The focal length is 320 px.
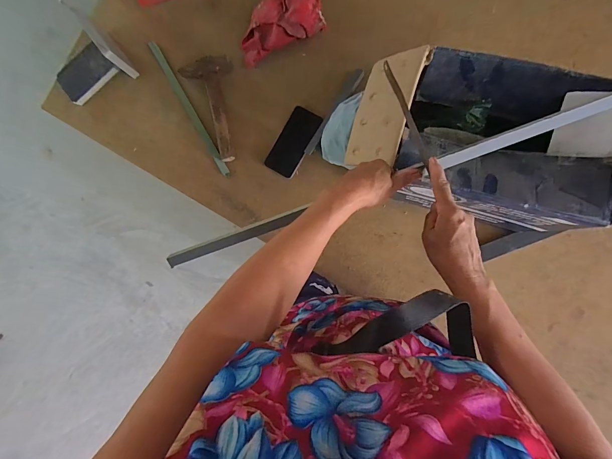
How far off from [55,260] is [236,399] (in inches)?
58.24

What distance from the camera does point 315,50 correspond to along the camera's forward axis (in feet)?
2.329

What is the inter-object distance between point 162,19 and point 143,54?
0.294ft

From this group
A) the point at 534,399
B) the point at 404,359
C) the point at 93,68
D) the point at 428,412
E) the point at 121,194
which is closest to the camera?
the point at 428,412

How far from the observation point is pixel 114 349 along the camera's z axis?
1.360 meters

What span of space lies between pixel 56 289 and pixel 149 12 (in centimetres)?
117.0

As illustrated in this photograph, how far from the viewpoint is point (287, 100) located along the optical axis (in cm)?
71.3

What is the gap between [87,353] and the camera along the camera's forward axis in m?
1.357

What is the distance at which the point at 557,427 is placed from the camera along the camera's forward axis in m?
0.292

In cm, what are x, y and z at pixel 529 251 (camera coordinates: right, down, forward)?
(46.0, 4.5, 64.9)

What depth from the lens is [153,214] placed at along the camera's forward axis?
4.132 feet

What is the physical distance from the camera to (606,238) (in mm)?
640

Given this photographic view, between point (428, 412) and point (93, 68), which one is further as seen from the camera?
point (93, 68)

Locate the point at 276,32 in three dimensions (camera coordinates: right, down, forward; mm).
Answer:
(-62, -417, 670)

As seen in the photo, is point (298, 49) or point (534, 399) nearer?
point (534, 399)

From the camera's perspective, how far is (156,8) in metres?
0.717

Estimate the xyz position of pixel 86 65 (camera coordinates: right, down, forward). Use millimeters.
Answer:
(-505, -377, 726)

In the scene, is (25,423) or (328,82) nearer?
(328,82)

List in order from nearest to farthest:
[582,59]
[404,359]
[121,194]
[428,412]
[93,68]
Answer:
[428,412]
[404,359]
[582,59]
[93,68]
[121,194]

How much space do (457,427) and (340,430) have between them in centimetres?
7.2

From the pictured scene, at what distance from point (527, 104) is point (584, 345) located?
49.6cm

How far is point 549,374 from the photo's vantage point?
0.321 m

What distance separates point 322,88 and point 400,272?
17.35 inches
